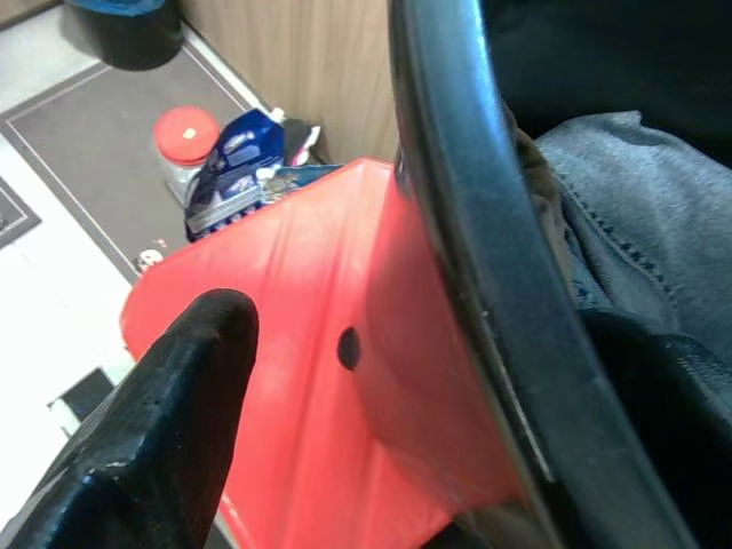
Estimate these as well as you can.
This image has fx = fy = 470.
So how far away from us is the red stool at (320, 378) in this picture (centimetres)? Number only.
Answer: 31.6
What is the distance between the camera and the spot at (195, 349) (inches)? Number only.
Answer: 2.7
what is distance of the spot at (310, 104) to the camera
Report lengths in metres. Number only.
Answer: 0.845
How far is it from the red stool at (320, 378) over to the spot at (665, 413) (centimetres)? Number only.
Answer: 26.7
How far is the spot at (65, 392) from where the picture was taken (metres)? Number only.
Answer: 0.691
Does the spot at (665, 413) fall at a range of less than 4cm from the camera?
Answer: No
